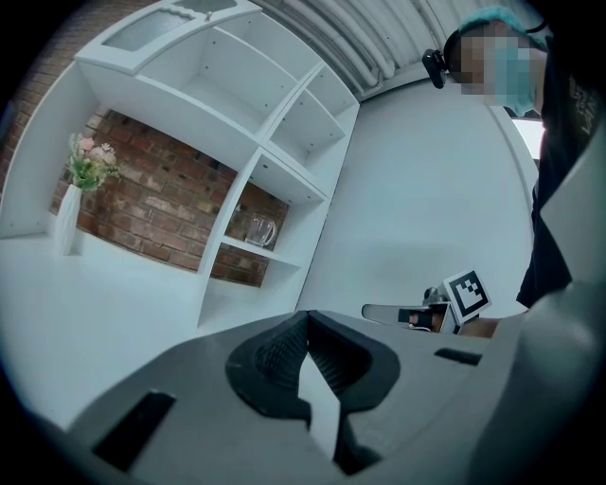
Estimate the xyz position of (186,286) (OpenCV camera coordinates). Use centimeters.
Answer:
(-43.4, 16.7, 42.4)

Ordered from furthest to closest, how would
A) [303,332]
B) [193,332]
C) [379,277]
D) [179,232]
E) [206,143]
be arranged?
[379,277] → [179,232] → [206,143] → [193,332] → [303,332]

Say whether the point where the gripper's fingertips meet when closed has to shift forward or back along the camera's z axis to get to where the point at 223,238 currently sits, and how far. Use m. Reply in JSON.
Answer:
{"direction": "forward", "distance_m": 0.198}

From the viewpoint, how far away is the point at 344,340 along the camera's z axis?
6.8 cm

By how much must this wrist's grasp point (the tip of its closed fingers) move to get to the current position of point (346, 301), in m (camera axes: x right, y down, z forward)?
(0.201, 0.252, 0.566)

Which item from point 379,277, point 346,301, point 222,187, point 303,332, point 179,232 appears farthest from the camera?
point 346,301

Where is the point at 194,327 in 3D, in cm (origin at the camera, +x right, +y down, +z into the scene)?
(-27.0, 21.2, 26.9)

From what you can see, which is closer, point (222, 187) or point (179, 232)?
point (179, 232)

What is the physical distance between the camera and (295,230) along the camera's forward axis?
0.569 metres

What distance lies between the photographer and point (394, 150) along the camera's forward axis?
739 mm

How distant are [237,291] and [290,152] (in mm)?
692

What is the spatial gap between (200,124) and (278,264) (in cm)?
54.2

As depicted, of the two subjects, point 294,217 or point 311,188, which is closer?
point 311,188

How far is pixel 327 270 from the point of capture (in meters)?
0.826

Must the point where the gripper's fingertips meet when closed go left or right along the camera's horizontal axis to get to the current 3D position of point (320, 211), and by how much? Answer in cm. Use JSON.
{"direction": "right", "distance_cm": 4.8}

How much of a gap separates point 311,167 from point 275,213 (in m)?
0.295

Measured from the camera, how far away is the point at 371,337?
6.3 cm

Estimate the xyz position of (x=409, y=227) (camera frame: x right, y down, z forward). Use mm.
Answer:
(479, -61, 569)

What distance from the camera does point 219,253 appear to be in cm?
57.2

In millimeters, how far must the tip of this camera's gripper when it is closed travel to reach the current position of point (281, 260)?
321

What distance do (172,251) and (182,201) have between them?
0.662 feet

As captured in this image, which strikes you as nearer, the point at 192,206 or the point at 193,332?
the point at 193,332

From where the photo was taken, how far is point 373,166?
32.46 inches

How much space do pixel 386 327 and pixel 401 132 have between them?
1204 millimetres

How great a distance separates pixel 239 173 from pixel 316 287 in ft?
2.333

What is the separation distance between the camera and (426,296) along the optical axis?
19.5cm

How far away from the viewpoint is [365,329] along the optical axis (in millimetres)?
73
